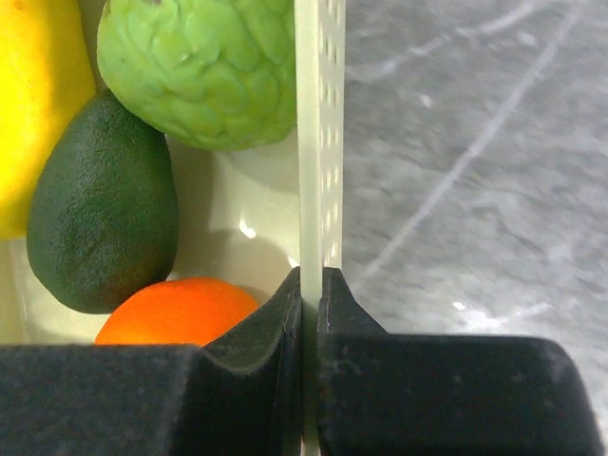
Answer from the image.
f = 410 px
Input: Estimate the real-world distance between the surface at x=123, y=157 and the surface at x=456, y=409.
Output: 6.2 inches.
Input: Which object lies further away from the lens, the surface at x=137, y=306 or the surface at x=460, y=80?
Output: The surface at x=460, y=80.
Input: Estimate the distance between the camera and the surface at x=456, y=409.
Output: 1.2 inches.
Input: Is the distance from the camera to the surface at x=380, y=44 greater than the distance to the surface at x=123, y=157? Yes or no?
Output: Yes.
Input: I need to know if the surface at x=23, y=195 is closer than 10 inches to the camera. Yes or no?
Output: Yes.
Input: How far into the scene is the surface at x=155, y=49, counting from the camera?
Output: 4.9 inches.
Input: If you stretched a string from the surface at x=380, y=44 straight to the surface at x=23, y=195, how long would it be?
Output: 6.8 inches.
